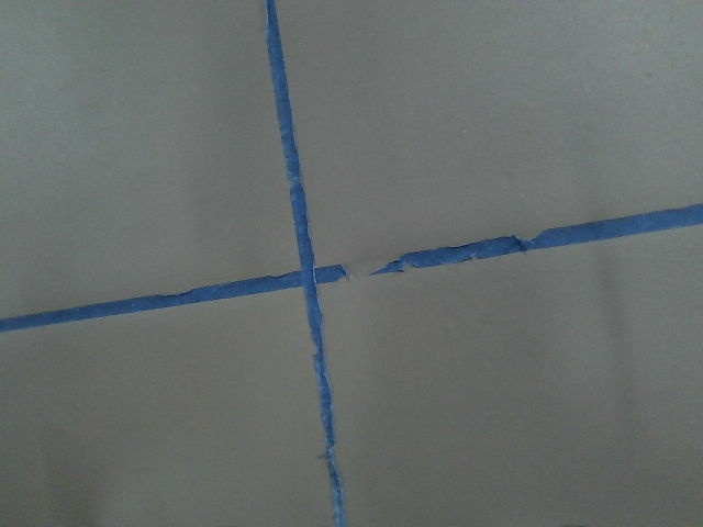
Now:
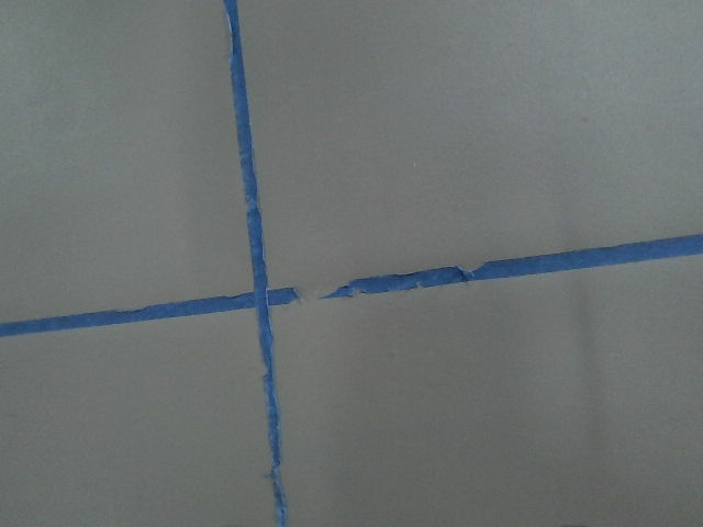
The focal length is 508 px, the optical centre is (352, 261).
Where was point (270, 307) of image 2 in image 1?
[318, 286]
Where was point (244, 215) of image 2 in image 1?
[287, 193]
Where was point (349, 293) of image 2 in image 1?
[400, 268]
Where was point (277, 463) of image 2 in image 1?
[331, 443]
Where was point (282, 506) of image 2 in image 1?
[338, 486]
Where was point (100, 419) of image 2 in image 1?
[149, 404]
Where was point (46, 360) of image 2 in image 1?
[93, 347]
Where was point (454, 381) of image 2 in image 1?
[514, 355]
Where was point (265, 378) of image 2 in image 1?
[315, 357]
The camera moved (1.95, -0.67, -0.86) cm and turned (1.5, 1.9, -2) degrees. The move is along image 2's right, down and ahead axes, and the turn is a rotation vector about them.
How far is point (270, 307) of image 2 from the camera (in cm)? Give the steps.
Same point in image 1: (318, 286)
Lens distortion: small
Without the rotation = (318, 286) rotated by (-1.5, -1.9, 2) degrees = (300, 298)
Parallax in x = 300 − 270 = 30 px
Pixels from centre = 300 − 352 = -52 px
Depth = (focal length × move right − pixels from centre × move ahead) / parallax = (508 × 1.95 − (-52) × (-0.86)) / 30 = (990.6 − 44.72) / 30 = 945.88 / 30 = 31.5 cm
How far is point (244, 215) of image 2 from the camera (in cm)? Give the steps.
Same point in image 1: (287, 193)
Lens distortion: small
Without the rotation = (287, 193) rotated by (-1.5, -1.9, 2) degrees = (272, 204)
Parallax in x = 272 − 244 = 28 px
Pixels from centre = 272 − 352 = -80 px
Depth = (focal length × move right − pixels from centre × move ahead) / parallax = (508 × 1.95 − (-80) × (-0.86)) / 28 = (990.6 − 68.8) / 28 = 921.8 / 28 = 32.9 cm
